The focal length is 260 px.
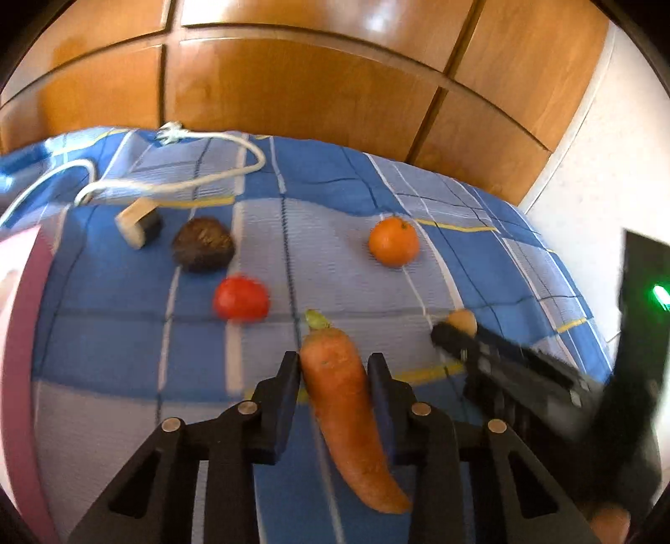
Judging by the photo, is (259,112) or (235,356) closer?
(235,356)

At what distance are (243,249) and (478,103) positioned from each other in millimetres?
440

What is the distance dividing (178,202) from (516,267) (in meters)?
0.370

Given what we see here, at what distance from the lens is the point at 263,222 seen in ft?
0.614

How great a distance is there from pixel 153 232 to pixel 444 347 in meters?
0.215

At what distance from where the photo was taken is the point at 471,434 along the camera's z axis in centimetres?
6.3

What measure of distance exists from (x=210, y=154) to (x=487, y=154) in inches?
18.83

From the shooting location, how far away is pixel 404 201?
0.271 m

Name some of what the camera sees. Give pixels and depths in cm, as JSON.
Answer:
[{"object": "carrot", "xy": [346, 402], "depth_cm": 10.0}]

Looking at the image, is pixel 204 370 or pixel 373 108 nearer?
pixel 204 370

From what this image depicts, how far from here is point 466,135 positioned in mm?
349

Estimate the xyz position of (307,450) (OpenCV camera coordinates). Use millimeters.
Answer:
(-12, 76, 106)

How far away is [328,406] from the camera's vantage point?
0.101m

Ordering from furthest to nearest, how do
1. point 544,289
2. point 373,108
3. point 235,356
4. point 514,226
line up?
point 514,226 → point 373,108 → point 544,289 → point 235,356

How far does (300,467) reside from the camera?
0.100 meters

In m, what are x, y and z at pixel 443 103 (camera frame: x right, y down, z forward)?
(0.174, -0.296, 0.296)

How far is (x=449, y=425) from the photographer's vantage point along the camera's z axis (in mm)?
64

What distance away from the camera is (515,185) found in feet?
1.511
